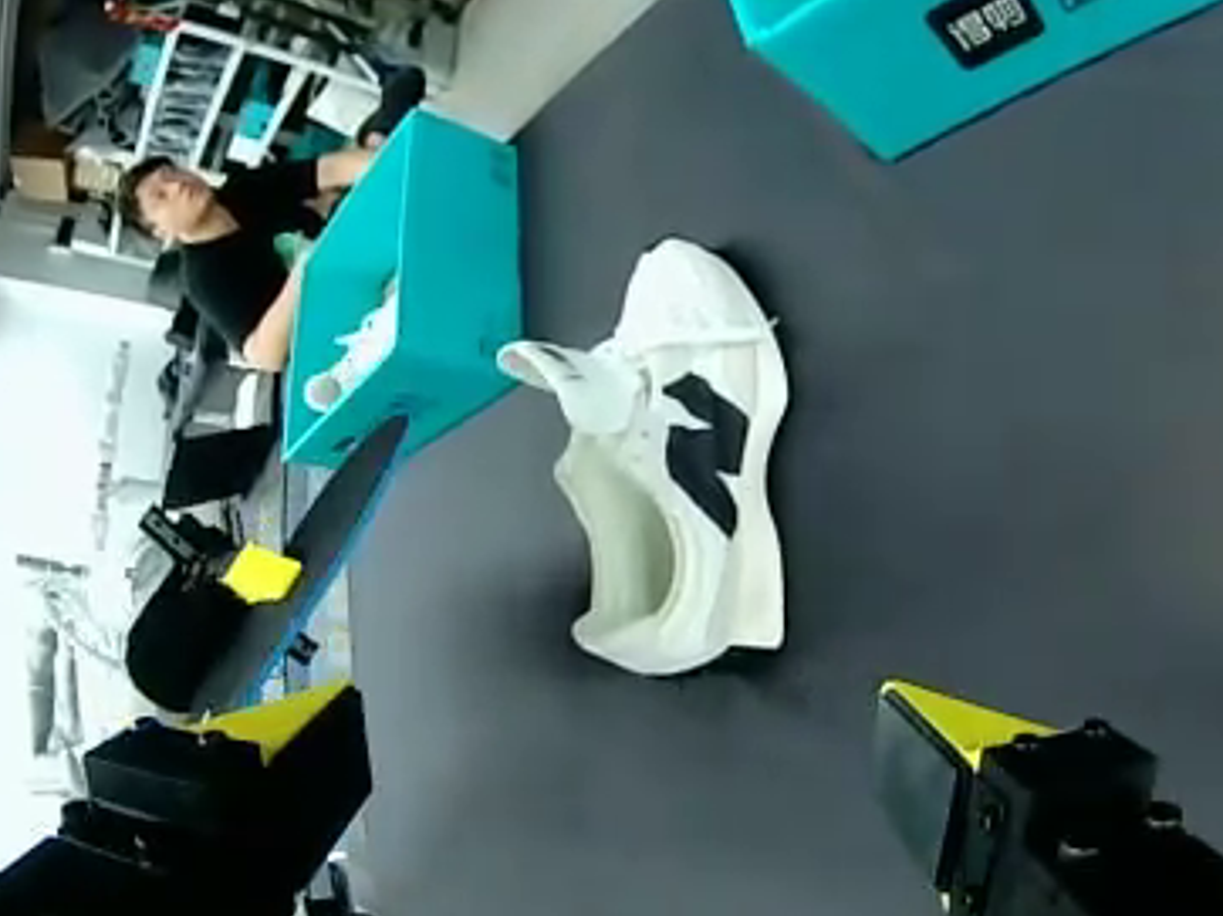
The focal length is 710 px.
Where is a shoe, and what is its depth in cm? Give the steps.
Position in the image: (674, 407)
Endpoints: (561, 486), (777, 429)
Span in the image = sqrt((777 - 561)^2 + (486 - 429)^2) = 223 px
Actual span: about 13.9 cm
Distance from the camera = focal length * actual span / span in the image = 710 * 13.9 / 223 = 44.3 cm
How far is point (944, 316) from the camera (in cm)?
36.8
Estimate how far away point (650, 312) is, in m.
0.471
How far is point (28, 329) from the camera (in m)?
3.559
